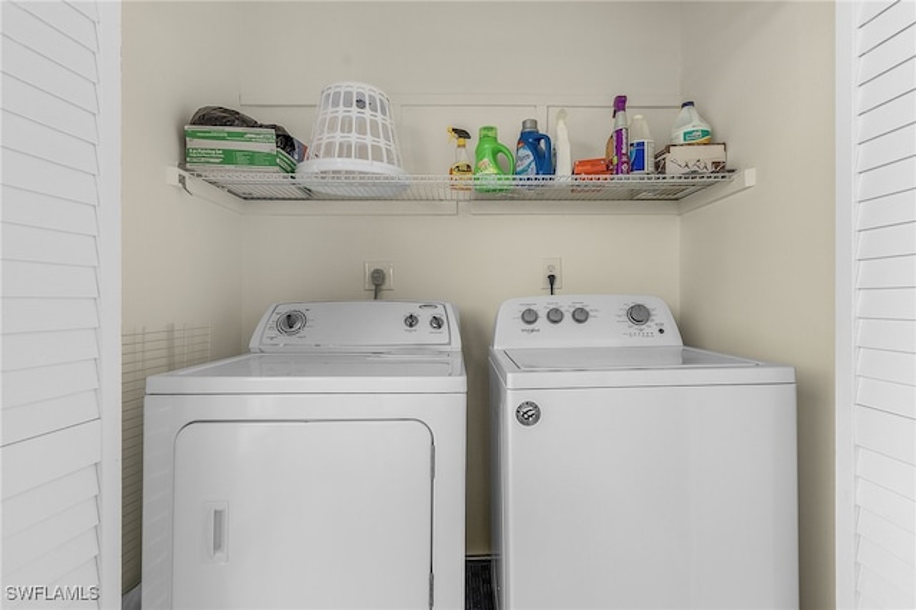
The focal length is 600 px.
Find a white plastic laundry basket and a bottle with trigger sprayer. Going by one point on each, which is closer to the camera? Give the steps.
White plastic laundry basket: at (352, 133), depth ≈ 188.7 cm
Bottle with trigger sprayer: at (461, 161), depth ≈ 215.3 cm
Comparison: 188.7 < 215.3
Closer: white plastic laundry basket
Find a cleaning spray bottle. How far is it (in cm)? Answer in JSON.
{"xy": [619, 139], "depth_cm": 200.3}
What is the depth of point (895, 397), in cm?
124.3
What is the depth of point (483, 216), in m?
2.31
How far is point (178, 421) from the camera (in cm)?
143.9
